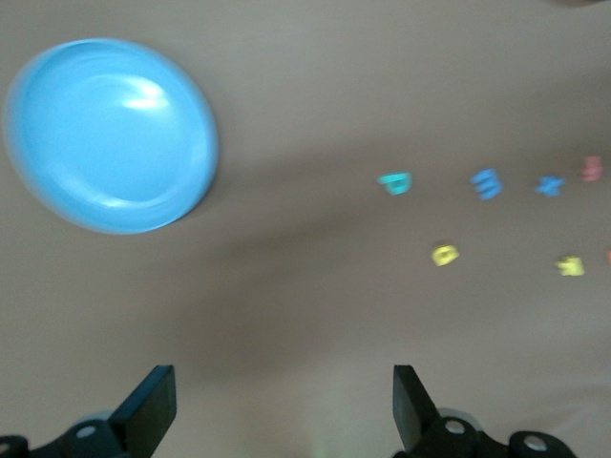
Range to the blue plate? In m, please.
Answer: 0.400 m
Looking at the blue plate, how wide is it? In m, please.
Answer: 0.222 m
